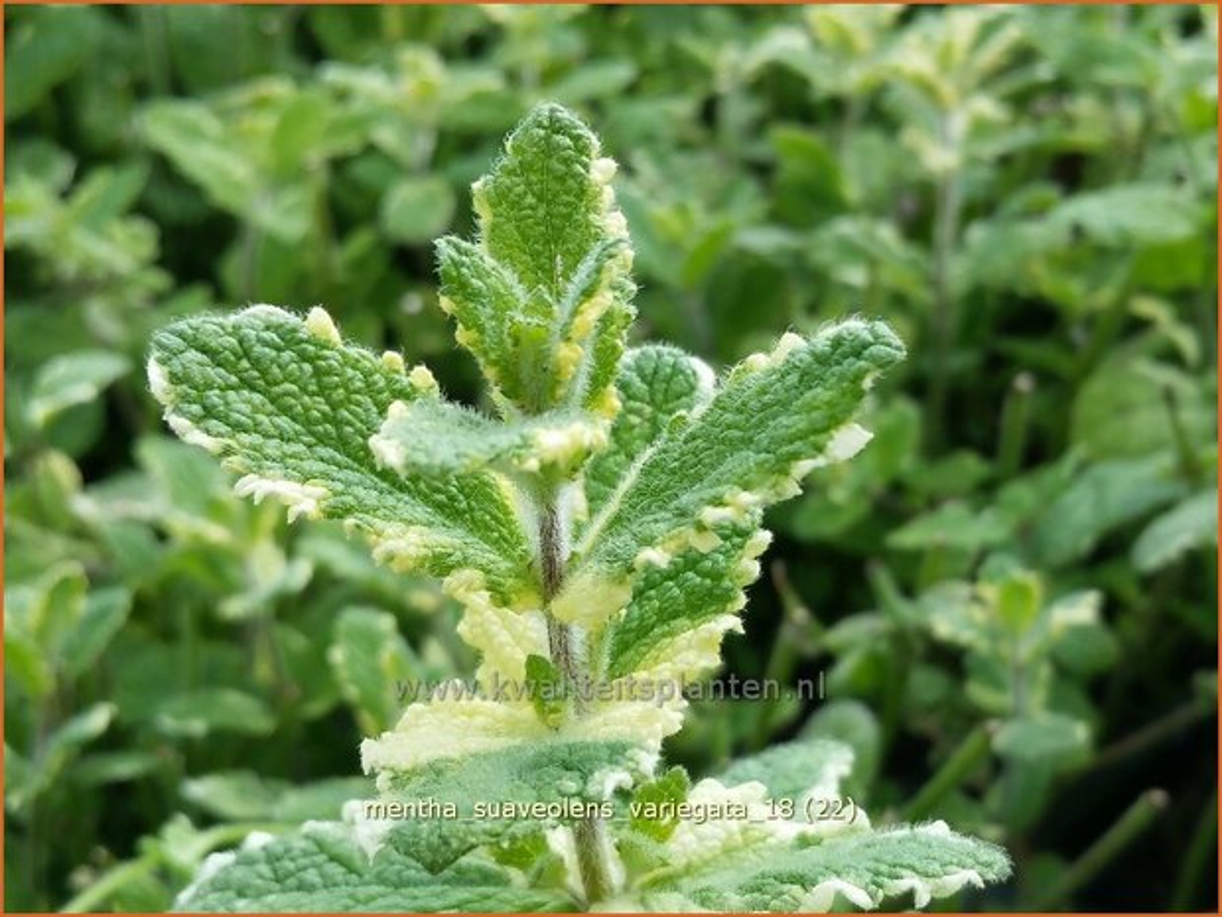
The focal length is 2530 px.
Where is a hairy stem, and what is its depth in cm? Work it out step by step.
Pixel: (574, 679)
Edges: (546, 497), (598, 900)
Apparent span = √((598 − 546)² + (900 − 497)²) = 406 px
Real span ≈ 3.3 cm
Depth = focal length × real span / apparent span = 2530 × 3.3 / 406 = 20.6 cm
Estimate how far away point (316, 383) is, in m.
0.197
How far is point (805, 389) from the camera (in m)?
0.190
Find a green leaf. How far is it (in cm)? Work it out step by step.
Pixel: (324, 440)
Edges: (166, 330), (533, 582)
Apparent span = √((533 − 166)² + (582 − 330)²) = 445 px
Real span ≈ 3.4 cm
Depth = focal length × real span / apparent span = 2530 × 3.4 / 445 = 19.3 cm
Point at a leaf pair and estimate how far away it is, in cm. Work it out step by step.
Pixel: (544, 271)
Edges: (537, 413), (548, 105)
Apparent span = √((548 − 537)² + (413 − 105)²) = 308 px
Real span ≈ 2.4 cm
Depth = focal length × real span / apparent span = 2530 × 2.4 / 308 = 19.7 cm
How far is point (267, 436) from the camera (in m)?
0.195
